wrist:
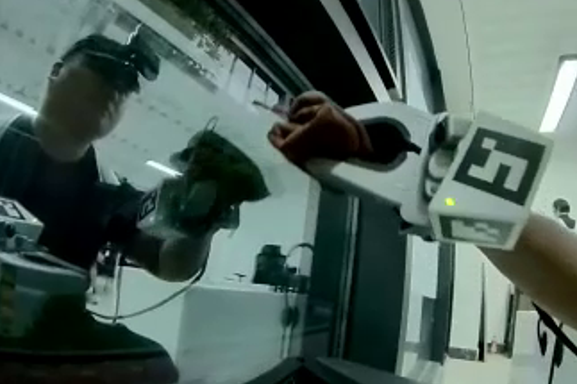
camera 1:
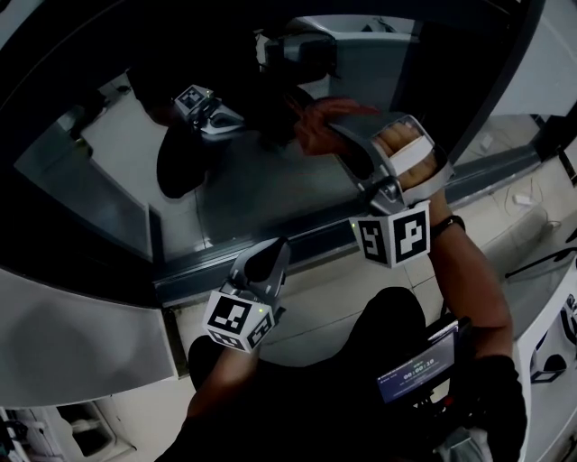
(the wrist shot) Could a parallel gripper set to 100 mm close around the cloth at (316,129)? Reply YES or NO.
YES.

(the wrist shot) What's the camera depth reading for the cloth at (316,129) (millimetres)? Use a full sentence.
The camera sees the cloth at (316,129) at a depth of 216 mm.

